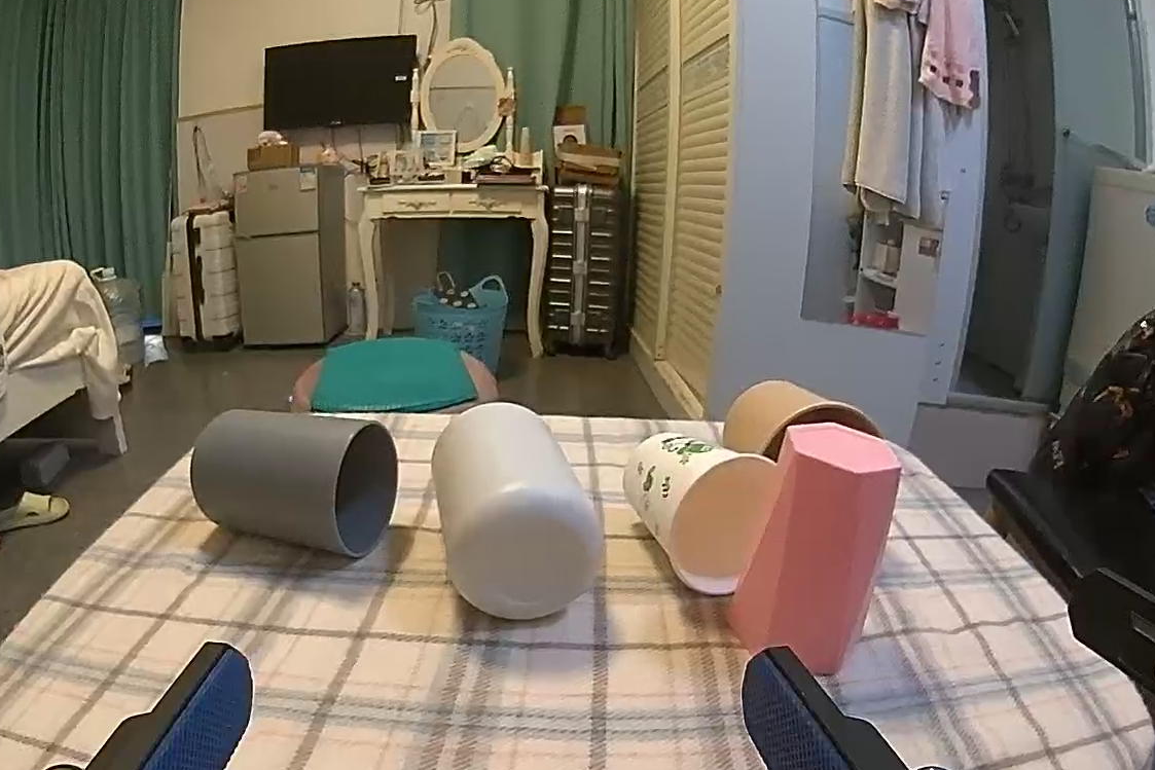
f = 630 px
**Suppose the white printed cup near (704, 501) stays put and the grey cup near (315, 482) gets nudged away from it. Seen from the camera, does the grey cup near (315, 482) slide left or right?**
left

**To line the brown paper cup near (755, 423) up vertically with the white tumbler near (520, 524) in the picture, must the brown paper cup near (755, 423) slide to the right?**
no

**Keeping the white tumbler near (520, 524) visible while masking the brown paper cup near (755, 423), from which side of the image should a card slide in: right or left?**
right

